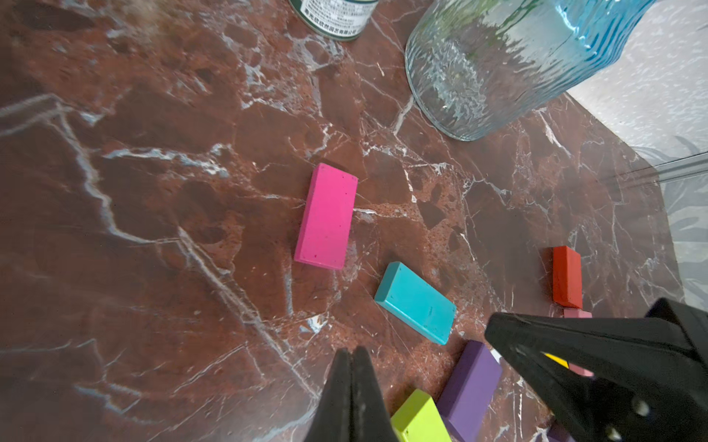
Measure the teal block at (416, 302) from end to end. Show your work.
Physical span ≈ 6.3 cm
Edge pixels: (383, 278), (451, 327)
Span in pixels = sqrt((451 - 383)^2 + (327 - 278)^2) = 84 px
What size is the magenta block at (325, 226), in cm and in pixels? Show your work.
Physical span ≈ 6.0 cm
Edge pixels: (317, 265), (339, 169)
Span in pixels = sqrt((339 - 317)^2 + (265 - 169)^2) = 98 px
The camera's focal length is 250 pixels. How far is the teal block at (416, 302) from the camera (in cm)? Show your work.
Distance from the camera = focal length * physical span / span in pixels = 250 * 6.3 / 84 = 18.8 cm
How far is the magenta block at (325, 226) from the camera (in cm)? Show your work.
Distance from the camera = focal length * physical span / span in pixels = 250 * 6.0 / 98 = 15.3 cm
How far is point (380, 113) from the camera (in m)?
0.210
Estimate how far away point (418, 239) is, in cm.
20.5
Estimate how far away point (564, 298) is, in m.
0.266
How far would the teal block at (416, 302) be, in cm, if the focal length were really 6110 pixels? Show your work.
Distance from the camera = focal length * physical span / span in pixels = 6110 * 6.3 / 84 = 458.2 cm
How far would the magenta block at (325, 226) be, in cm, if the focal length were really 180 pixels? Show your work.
Distance from the camera = focal length * physical span / span in pixels = 180 * 6.0 / 98 = 11.0 cm
